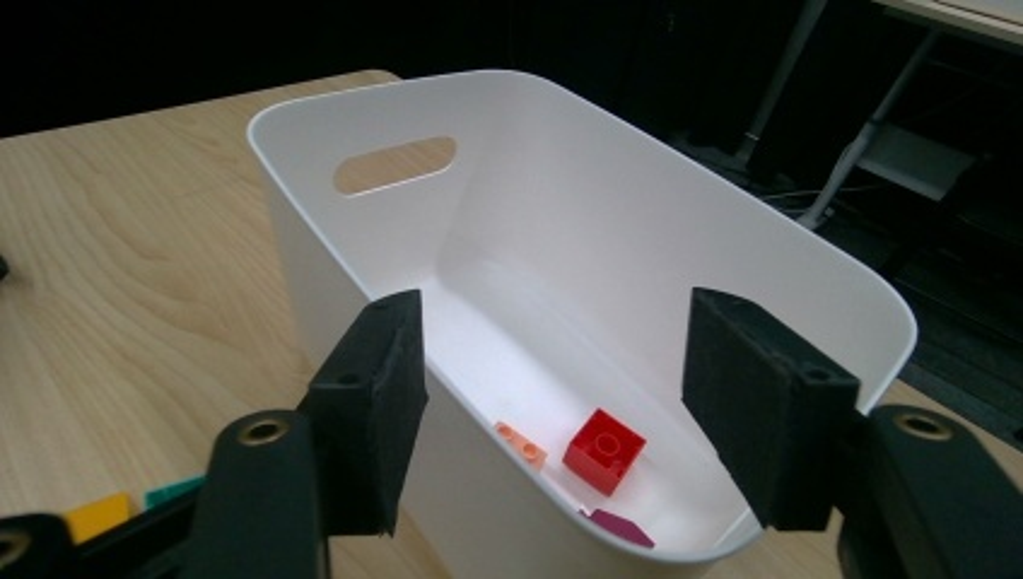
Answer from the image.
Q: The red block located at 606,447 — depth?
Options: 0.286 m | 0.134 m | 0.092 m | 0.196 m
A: 0.286 m
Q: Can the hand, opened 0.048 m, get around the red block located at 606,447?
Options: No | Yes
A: Yes
